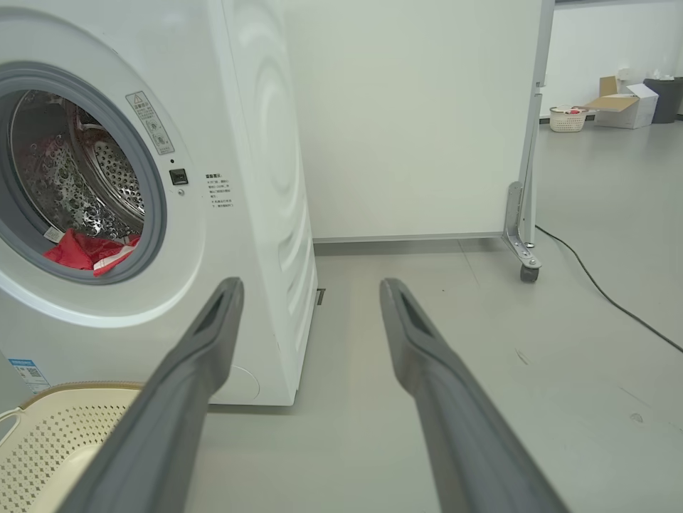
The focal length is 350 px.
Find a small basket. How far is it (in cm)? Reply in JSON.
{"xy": [568, 122], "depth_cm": 232.9}
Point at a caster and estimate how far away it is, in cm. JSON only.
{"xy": [527, 273], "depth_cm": 89.5}
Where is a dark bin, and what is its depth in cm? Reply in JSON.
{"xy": [669, 90], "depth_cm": 216.2}
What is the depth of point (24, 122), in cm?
51.7
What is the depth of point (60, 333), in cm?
60.5
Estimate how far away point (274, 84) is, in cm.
57.5
